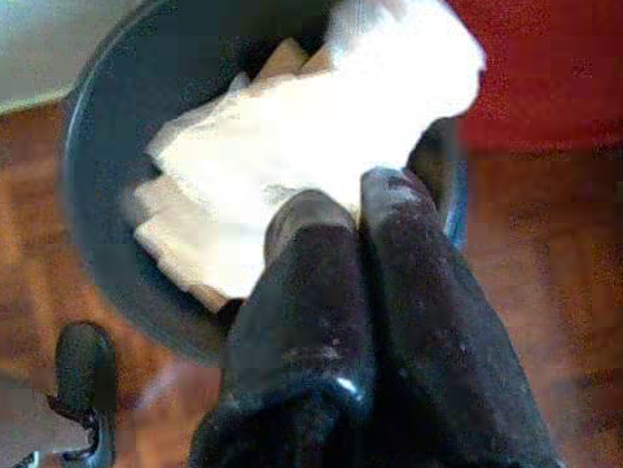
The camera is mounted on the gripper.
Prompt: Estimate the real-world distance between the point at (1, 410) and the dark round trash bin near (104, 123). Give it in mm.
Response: Roughly 238 mm in a straight line.

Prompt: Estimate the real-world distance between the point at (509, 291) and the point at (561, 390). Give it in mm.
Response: Roughly 144 mm in a straight line.

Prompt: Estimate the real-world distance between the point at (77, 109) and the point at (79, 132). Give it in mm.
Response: Roughly 17 mm in a straight line.

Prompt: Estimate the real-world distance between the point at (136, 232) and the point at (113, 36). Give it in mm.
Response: Roughly 166 mm in a straight line.

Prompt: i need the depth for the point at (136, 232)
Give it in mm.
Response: The point at (136, 232) sits about 479 mm away.

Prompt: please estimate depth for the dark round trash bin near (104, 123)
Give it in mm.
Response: Approximately 429 mm.

